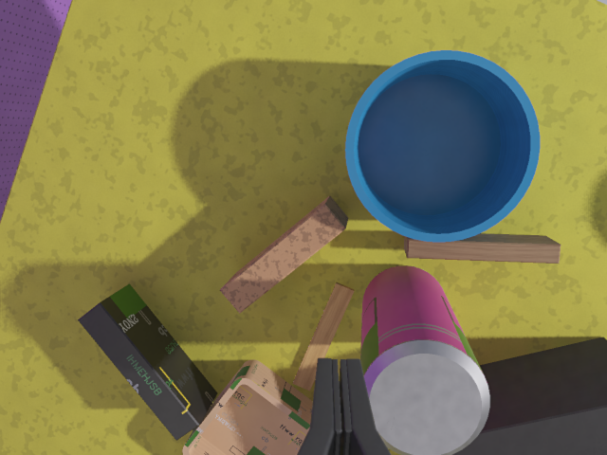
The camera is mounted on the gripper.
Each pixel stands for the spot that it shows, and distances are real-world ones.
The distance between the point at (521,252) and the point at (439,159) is 7.2 cm.
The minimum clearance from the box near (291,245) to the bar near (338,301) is 2.8 cm.
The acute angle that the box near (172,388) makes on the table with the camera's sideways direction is 52 degrees.
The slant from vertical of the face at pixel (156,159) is 90 degrees.
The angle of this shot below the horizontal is 78 degrees.
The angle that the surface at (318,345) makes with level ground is 0 degrees.
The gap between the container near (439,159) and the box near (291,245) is 1.8 cm.
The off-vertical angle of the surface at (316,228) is 90 degrees.
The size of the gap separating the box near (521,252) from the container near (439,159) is 0.6 cm.
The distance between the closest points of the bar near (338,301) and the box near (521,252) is 4.2 cm.
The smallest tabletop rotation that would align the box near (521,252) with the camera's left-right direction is 1 degree.
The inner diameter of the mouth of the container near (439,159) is 8.6 cm.
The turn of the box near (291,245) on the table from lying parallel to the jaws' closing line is 42 degrees.
